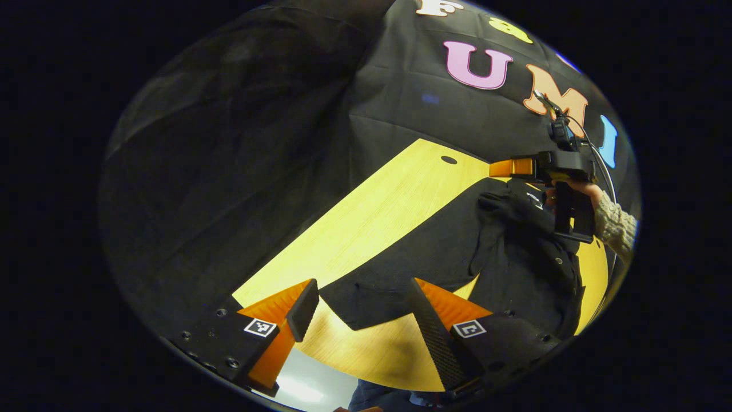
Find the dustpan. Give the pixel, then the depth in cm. No dustpan visible.
is there a yellow wooden table here
Write 1 for yes and 0 for no. 1
Compared with the surface at (x=408, y=333), is the surface at (x=417, y=163) closer to the camera? Write 1 for yes and 0 for no. 0
Does the surface at (x=299, y=282) lie beyond 40 cm of the camera? Write 1 for yes and 0 for no. 0
Locate the black garment and estimate the distance from the camera (cm). (x=435, y=251), 22.7 cm
